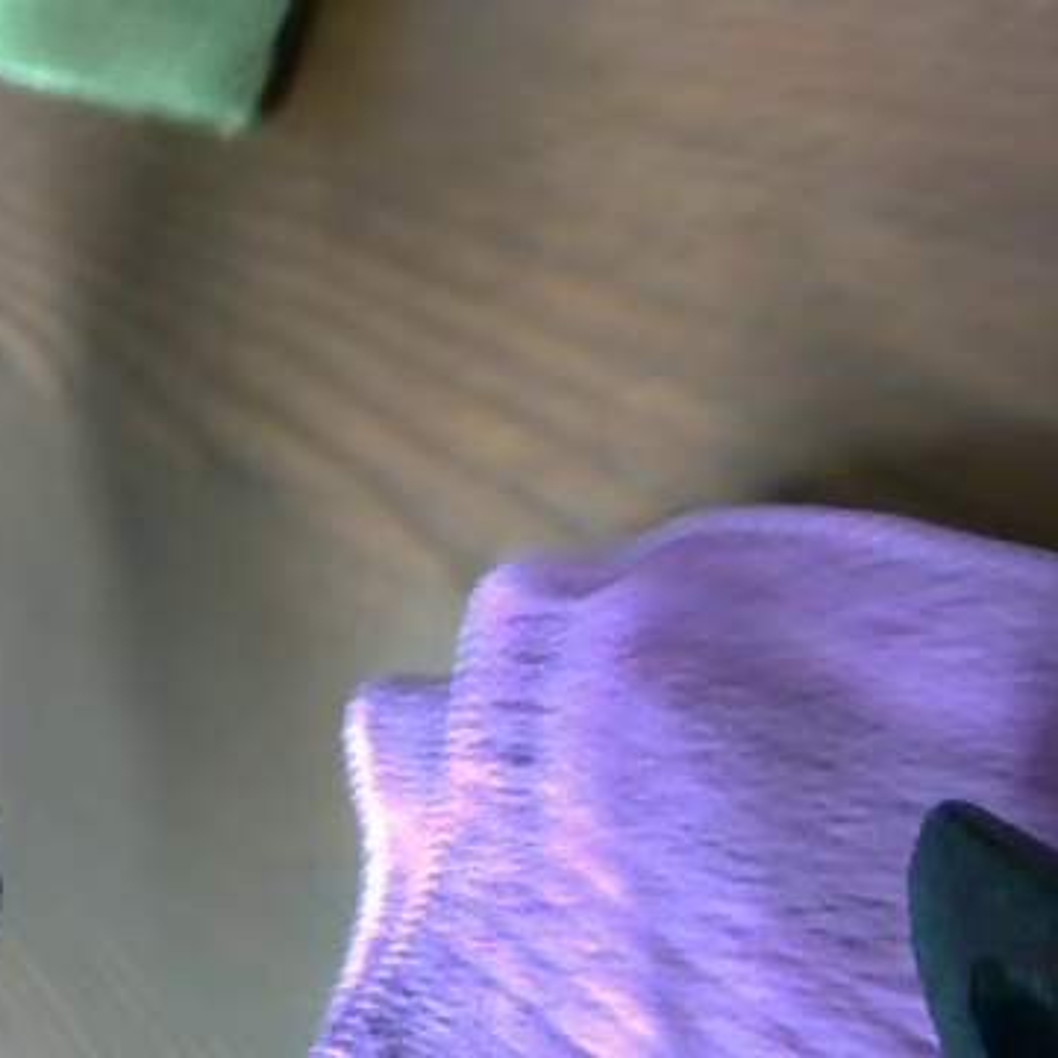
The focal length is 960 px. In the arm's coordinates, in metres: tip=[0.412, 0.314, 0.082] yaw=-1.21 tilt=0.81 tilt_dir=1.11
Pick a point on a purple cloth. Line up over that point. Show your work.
Purple cloth: pixel (786, 674)
Spot straight below the gripper: (627, 816)
Error right in the image ~ 0.021 m
Error up in the image ~ 0.020 m
Image right, in the arm's axes = (cos(yaw), sin(yaw)) = (cos(-1.21), sin(-1.21)) = (0.353, -0.936)
Image up, in the arm's axes = (-sin(yaw), cos(yaw)) = (0.936, 0.353)
Move = error right * image right + error up * image up = 0.021 * (0.353, -0.936) + 0.020 * (0.936, 0.353) = (0.026, -0.013) m
Target = tip + move = (0.412, 0.314) + (0.026, -0.013) = (0.438, 0.301) m
Distance to move = sqrt(0.026**2 + (-0.013)**2) = 0.029 m
Lined up already (within 0.02 m)? 0.029 >= 0.02, so no
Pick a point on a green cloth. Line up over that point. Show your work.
Green cloth: pixel (160, 57)
Spot straight below the gripper: (627, 816)
Error right in the image ~ -0.144 m
Error up in the image ~ 0.180 m
Image right, in the arm's axes = (cos(yaw), sin(yaw)) = (cos(-1.21), sin(-1.21)) = (0.353, -0.936)
Image up, in the arm's axes = (-sin(yaw), cos(yaw)) = (0.936, 0.353)
Move = error right * image right + error up * image up = -0.144 * (0.353, -0.936) + 0.180 * (0.936, 0.353) = (0.118, 0.198) m
Target = tip + move = (0.412, 0.314) + (0.118, 0.198) = (0.530, 0.512) m
Distance to move = sqrt(0.118**2 + 0.198**2) = 0.230 m
Lined up already (within 0.02 m)? 0.230 >= 0.02, so no
